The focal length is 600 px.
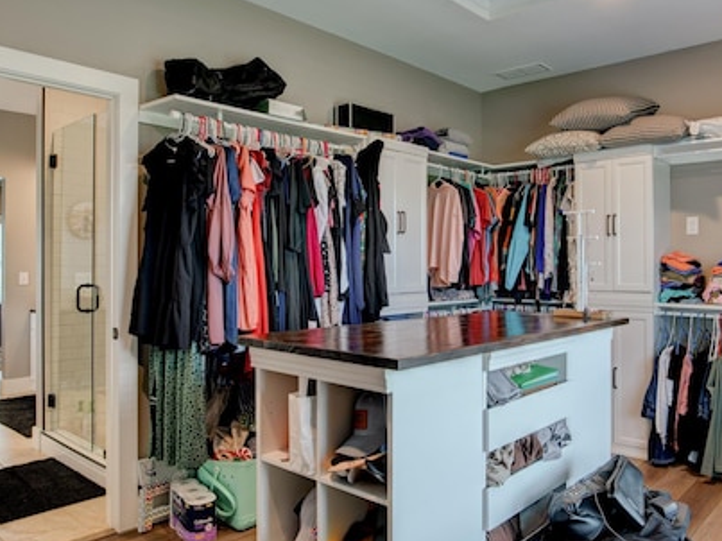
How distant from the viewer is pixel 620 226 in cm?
382

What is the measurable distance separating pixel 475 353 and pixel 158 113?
2053 mm

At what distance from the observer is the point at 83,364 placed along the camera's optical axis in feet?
13.3

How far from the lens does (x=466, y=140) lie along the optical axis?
4491 mm

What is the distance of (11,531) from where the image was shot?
3.00 m

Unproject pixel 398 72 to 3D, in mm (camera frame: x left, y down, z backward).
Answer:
(-285, -1449, -4404)

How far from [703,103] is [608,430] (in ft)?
8.34

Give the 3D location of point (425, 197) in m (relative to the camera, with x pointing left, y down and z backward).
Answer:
(-0.44, -0.49, -4.01)

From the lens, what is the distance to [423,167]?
13.0 feet

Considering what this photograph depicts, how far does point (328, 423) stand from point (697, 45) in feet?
12.1

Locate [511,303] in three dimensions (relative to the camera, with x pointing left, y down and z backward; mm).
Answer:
(-1179, 260, -4576)

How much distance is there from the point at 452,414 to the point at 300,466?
51cm

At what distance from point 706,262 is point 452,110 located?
2.27 meters

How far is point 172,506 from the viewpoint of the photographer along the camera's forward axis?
9.71ft

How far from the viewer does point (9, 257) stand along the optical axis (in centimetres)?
603

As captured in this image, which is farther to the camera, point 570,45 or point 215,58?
point 570,45

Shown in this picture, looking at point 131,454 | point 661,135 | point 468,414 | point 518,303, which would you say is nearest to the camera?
point 468,414

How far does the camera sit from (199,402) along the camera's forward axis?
113 inches

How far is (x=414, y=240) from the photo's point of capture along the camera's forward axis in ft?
12.8

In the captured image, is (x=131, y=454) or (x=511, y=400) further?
(x=131, y=454)

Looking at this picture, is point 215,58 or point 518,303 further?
point 518,303

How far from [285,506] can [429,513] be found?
582 mm

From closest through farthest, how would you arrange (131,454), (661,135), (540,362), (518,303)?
(540,362) → (131,454) → (661,135) → (518,303)
